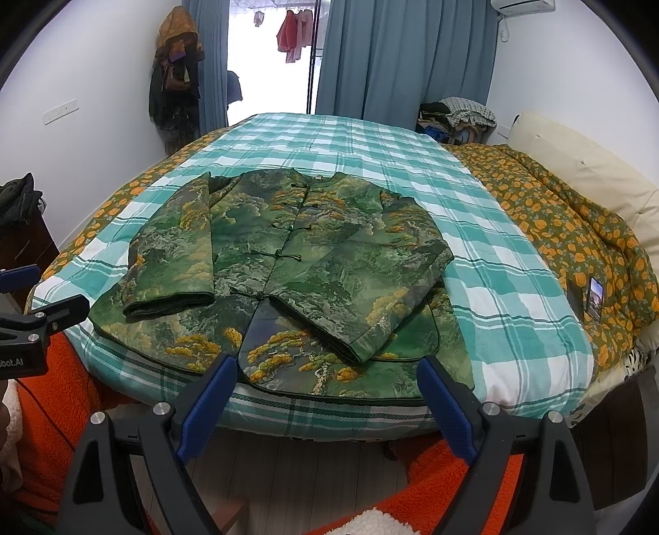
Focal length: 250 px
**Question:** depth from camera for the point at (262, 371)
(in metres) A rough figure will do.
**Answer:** 0.25 m

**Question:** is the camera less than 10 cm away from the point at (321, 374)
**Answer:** Nope

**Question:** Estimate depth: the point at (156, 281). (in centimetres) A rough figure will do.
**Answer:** 31 cm

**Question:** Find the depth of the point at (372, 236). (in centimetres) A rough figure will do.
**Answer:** 42 cm

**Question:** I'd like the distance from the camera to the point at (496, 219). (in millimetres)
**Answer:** 682 mm

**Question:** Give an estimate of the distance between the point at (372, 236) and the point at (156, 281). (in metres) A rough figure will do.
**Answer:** 0.36 m

